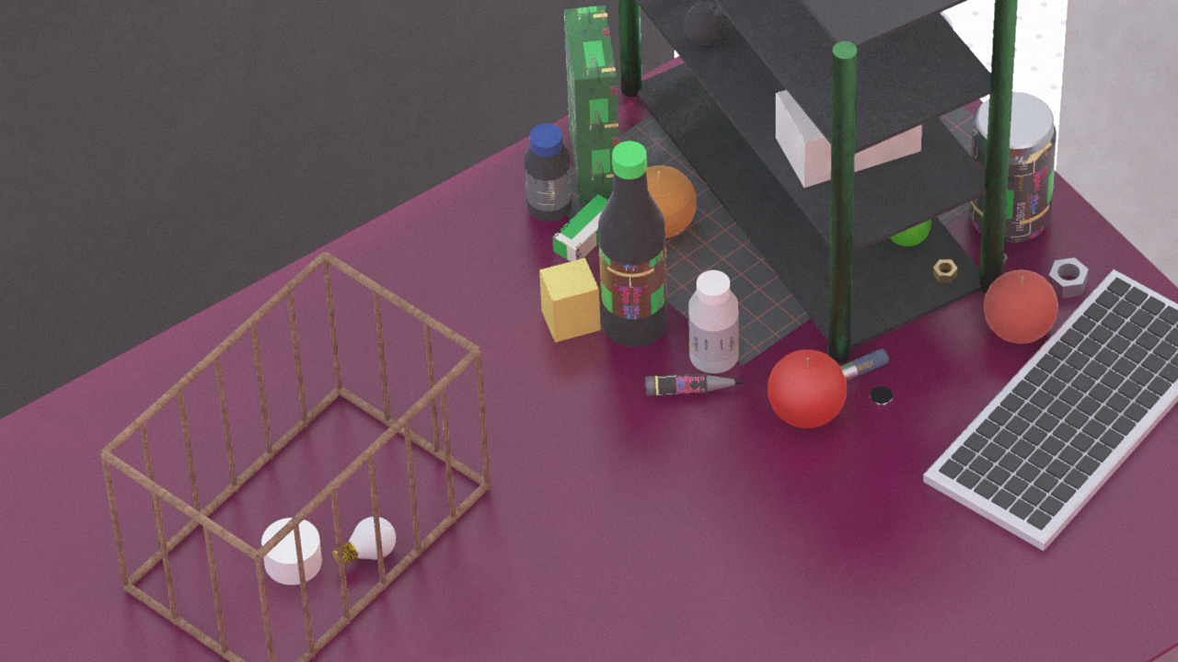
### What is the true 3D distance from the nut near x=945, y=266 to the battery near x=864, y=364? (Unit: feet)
Approx. 0.5 feet.

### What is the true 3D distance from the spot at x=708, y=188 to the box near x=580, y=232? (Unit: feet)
Approx. 0.5 feet.

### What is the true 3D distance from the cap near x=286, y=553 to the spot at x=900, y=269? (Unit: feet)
Approx. 2.1 feet.

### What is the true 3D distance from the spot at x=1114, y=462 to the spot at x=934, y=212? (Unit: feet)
Approx. 0.9 feet.

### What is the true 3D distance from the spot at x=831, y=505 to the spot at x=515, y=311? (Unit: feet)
Approx. 1.2 feet.

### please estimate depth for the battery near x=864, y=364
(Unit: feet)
Approx. 14.3 feet.

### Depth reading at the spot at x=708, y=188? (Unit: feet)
Approx. 14.8 feet.

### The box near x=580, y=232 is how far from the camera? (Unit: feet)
Approx. 14.6 feet.

